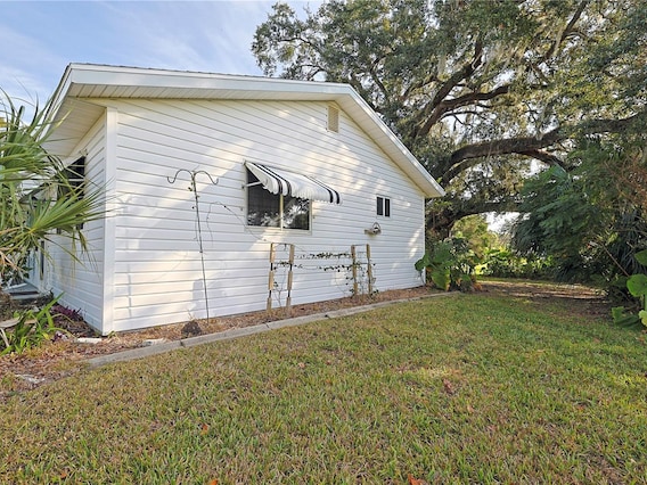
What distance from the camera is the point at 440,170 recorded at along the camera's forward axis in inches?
557

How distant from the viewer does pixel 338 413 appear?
273 cm

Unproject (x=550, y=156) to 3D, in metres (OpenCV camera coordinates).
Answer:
(8.99, -3.41, 13.43)

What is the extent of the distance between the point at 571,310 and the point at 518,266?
10644 millimetres

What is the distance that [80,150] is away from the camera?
248 inches

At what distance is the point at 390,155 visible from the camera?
10.3 metres

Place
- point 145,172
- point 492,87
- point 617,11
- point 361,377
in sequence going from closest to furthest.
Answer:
point 361,377, point 145,172, point 617,11, point 492,87

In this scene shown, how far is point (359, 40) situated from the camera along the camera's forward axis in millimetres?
13916

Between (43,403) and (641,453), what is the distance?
453cm

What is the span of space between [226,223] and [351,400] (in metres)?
4.11

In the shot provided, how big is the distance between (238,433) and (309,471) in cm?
64

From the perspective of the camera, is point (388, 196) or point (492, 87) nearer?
point (388, 196)

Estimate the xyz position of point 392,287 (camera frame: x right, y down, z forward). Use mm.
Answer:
(2113, 1383, 10336)

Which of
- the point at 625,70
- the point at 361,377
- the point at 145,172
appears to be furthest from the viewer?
the point at 625,70

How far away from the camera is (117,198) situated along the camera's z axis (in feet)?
16.0

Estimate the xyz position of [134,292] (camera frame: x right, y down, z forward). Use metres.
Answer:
(-2.84, 0.74, 4.97)

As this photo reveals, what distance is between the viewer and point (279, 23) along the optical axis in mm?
15209

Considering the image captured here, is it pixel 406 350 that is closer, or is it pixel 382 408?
pixel 382 408

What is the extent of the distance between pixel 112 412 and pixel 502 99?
15.5 m

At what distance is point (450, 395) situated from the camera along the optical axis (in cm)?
311

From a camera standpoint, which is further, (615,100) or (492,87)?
(492,87)

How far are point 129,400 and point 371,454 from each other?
6.83 ft

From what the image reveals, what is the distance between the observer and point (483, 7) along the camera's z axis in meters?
9.42
